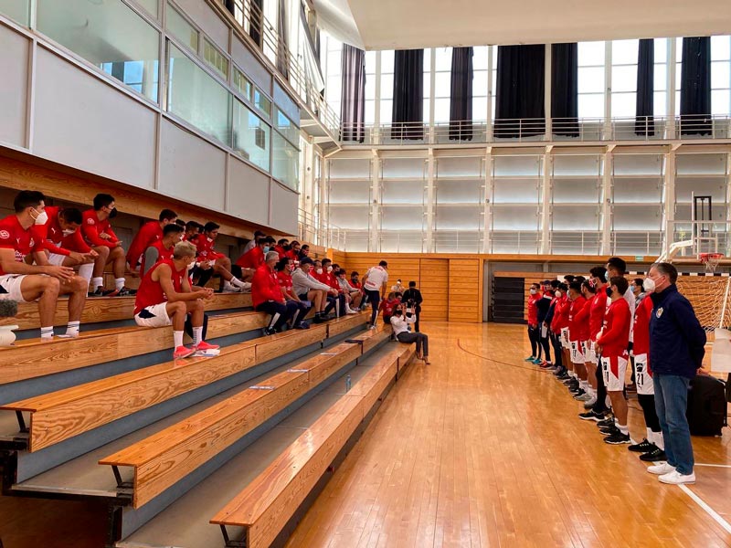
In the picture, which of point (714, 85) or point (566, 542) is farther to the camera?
point (714, 85)

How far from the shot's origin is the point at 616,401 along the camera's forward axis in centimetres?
455

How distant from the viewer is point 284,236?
10719mm

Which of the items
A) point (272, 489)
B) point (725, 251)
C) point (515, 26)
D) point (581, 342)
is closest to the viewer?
point (272, 489)

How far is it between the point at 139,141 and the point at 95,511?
396 centimetres

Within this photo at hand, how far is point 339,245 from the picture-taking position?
2025cm

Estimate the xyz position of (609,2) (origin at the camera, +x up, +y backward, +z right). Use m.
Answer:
(3.59, -6.71, 3.23)

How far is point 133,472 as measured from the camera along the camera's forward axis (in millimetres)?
2248

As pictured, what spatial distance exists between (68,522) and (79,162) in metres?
3.27

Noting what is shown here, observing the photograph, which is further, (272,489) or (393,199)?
(393,199)

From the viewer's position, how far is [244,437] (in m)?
3.34

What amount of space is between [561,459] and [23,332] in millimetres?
3977

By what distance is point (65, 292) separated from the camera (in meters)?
3.39

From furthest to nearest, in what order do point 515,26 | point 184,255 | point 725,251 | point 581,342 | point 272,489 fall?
point 725,251 > point 515,26 > point 581,342 > point 184,255 > point 272,489

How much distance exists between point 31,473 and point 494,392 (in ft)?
17.7

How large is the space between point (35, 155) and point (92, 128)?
29.8 inches

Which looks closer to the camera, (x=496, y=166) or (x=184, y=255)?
(x=184, y=255)

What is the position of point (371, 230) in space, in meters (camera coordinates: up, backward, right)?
(1.71, -20.05, 0.23)

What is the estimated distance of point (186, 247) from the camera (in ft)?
12.9

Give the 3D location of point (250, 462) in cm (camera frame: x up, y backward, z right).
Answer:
(-115, -311, -70)

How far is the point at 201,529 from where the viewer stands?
7.56 ft

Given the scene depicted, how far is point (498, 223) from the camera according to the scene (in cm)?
1950

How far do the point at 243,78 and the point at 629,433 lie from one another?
698 cm
